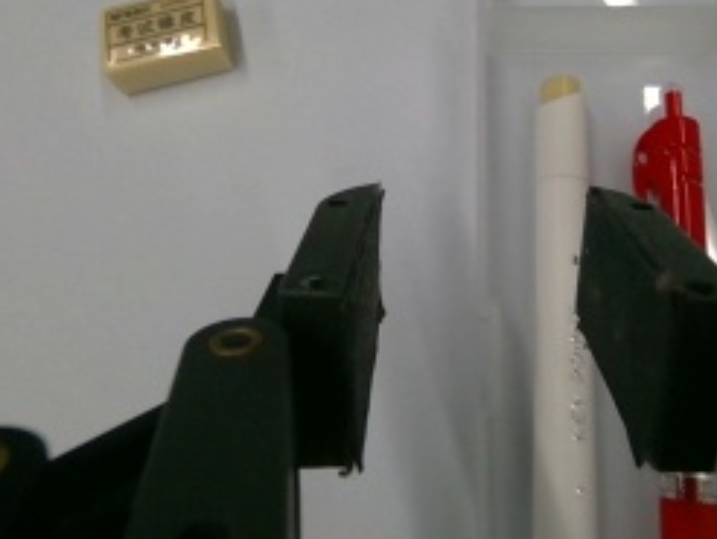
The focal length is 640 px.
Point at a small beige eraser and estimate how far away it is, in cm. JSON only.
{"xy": [164, 33], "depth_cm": 17.2}
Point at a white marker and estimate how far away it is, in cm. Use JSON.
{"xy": [563, 488], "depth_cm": 13.6}
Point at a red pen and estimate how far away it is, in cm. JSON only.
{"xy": [665, 150], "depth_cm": 15.3}
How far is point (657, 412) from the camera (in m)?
0.07
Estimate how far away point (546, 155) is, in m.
0.16
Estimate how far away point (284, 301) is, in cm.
7.2
